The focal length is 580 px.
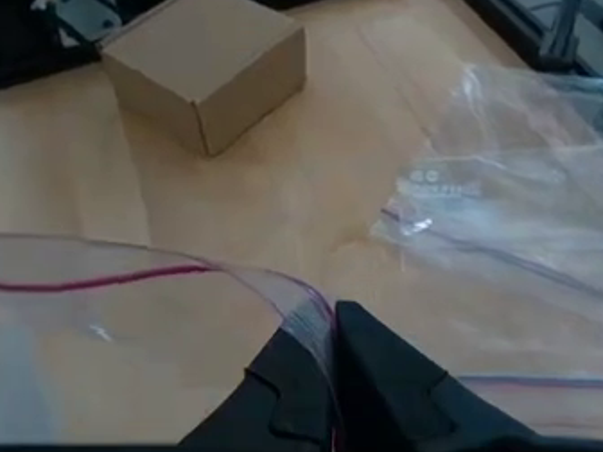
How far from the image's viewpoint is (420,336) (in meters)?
0.315

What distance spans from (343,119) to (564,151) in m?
0.146

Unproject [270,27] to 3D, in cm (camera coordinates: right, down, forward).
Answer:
(-2.2, -13.8, 40.4)

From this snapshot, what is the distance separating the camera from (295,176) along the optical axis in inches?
15.32

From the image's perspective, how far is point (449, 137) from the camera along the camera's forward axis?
399 millimetres

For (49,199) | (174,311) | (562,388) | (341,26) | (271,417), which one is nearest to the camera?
(271,417)

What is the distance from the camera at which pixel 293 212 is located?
371mm

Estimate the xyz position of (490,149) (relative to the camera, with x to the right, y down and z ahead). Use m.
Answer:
(0.123, -0.050, 0.387)

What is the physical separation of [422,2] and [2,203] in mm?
373

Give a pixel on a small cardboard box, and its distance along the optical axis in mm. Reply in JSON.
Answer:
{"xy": [205, 63], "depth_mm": 386}

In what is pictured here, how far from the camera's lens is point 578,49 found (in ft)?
1.375

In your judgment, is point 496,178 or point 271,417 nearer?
point 271,417

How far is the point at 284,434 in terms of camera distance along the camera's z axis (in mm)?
60

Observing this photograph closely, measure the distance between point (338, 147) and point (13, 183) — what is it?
0.229 m

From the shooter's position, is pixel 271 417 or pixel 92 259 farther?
pixel 92 259

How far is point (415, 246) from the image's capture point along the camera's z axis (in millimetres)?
349

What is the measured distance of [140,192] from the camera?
389 mm

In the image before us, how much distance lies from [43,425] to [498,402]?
23.0cm
